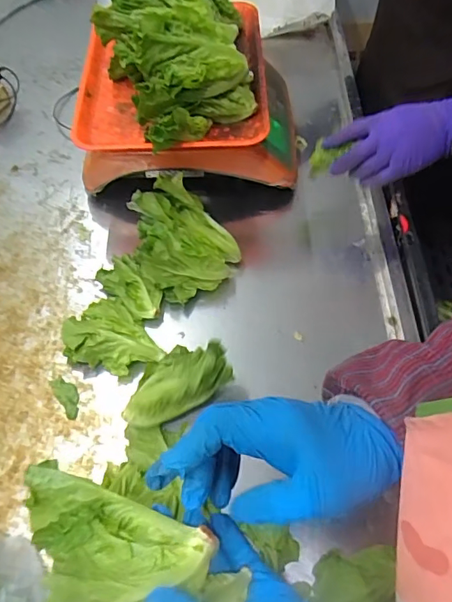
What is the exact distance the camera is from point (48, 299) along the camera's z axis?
601mm

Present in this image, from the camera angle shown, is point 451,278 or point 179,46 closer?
point 179,46

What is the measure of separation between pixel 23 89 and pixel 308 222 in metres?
0.523

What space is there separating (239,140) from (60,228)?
270mm

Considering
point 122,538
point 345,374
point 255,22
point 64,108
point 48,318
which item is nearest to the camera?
point 122,538

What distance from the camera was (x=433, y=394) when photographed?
314 mm

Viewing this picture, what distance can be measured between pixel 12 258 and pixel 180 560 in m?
0.474

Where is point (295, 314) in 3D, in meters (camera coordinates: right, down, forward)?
(0.085, 0.016, 0.598)

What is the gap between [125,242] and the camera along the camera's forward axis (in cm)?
77.2

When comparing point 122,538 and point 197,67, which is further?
point 197,67

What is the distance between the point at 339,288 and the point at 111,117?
1.165 feet

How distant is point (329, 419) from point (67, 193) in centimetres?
53.2

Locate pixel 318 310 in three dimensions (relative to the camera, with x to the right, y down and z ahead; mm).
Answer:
(113, 12, 600)

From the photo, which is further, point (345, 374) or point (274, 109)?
point (274, 109)

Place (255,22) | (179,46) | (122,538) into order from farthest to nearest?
1. (255,22)
2. (179,46)
3. (122,538)

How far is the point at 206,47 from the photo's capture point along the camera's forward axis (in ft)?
1.771

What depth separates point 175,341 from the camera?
582 millimetres

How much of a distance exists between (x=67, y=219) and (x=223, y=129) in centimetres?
24.7

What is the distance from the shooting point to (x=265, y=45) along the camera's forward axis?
0.850m

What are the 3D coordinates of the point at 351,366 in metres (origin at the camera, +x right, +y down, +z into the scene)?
(0.089, 0.046, 0.349)

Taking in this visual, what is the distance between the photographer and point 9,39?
33.14 inches

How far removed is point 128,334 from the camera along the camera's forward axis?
536 millimetres

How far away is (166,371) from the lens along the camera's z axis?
50.6cm
